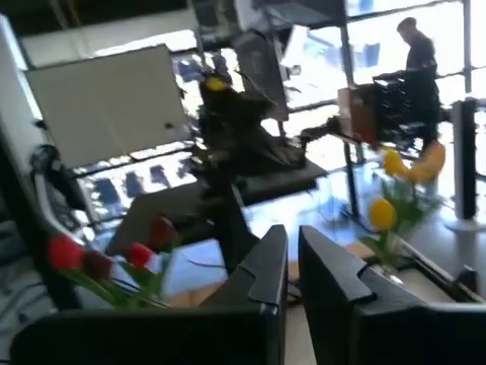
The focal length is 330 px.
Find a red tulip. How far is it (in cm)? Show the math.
Position in the image: (64, 248)
Edges: (65, 235), (65, 269)
Size in the image = 269 - 235 = 34 px
Actual size ~ 4.8 cm
Depth = focal length * actual size / size in the image = 330 * 4.8 / 34 = 46.6 cm
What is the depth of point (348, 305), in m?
0.061
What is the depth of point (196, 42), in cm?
345.6
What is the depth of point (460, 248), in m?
2.191
